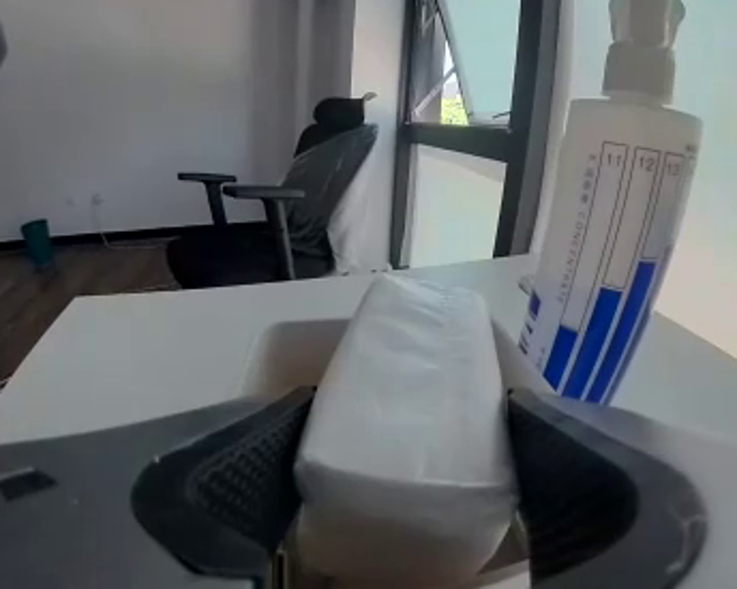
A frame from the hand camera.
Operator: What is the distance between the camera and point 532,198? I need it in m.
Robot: 0.77
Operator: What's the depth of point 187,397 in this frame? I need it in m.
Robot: 0.22
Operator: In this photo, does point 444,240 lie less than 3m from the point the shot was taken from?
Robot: yep
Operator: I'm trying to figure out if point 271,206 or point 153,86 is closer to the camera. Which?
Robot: point 271,206
